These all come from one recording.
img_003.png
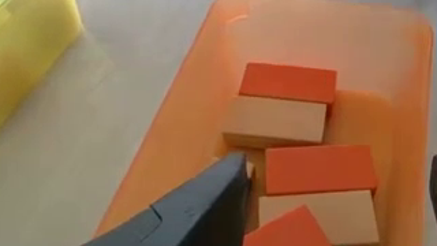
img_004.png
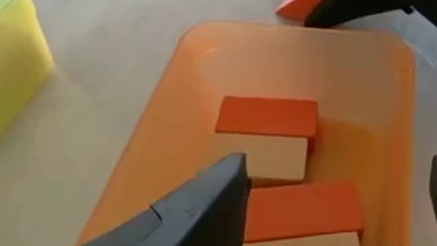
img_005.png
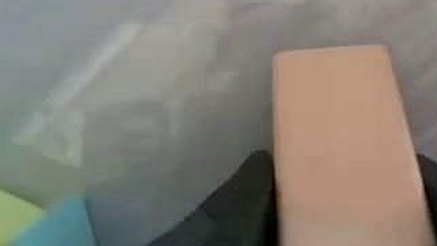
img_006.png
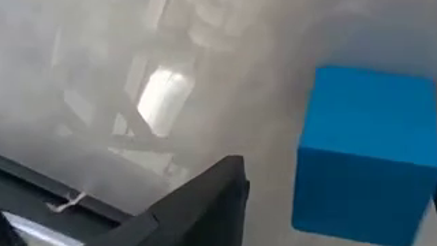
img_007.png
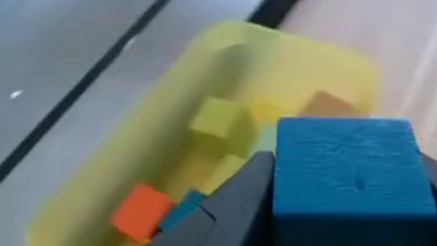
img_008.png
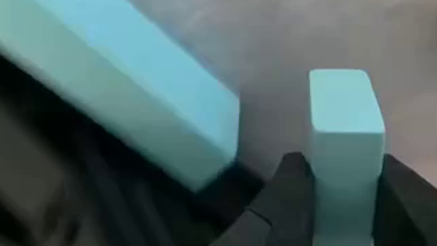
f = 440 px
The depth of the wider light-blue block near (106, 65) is 9.6 centimeters.
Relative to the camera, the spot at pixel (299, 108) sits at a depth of 13.7 centimeters.
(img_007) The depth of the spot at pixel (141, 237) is 26.6 centimeters.
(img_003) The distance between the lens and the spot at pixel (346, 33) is 25.6 centimeters.
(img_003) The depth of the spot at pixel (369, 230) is 21.5 centimeters.
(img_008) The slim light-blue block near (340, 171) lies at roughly 8.6 centimeters from the camera.
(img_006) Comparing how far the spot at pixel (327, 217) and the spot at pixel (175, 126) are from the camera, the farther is the spot at pixel (175, 126).
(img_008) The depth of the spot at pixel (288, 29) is 12.3 centimeters.
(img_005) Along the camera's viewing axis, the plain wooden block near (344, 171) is 8.4 centimeters out.
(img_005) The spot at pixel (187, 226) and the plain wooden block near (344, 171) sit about 3.2 centimeters from each other.
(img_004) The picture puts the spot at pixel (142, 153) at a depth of 21.7 centimeters.
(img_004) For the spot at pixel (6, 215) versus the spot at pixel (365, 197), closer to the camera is the spot at pixel (365, 197).
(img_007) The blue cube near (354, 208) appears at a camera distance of 7.7 centimeters.
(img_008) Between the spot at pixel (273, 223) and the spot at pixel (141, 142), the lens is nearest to the spot at pixel (273, 223).
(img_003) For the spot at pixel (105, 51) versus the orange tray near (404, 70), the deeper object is the spot at pixel (105, 51).
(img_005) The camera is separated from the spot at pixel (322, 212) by 8.0 centimeters.
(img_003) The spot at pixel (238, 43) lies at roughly 28.2 centimeters from the camera.
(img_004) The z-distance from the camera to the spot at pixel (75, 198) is 27.8 centimeters.
